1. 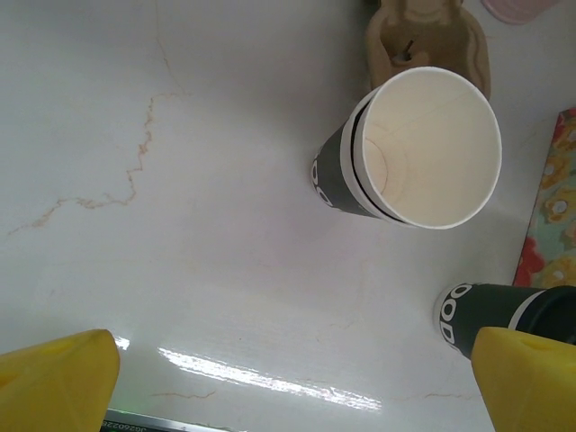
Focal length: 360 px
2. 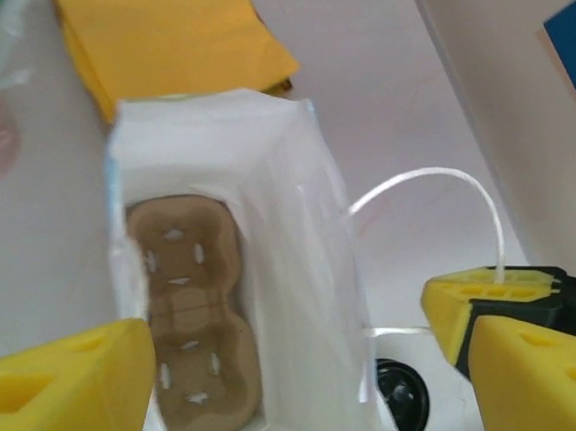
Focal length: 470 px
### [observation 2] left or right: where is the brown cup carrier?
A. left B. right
A. left

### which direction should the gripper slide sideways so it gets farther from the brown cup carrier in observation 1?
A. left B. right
A. left

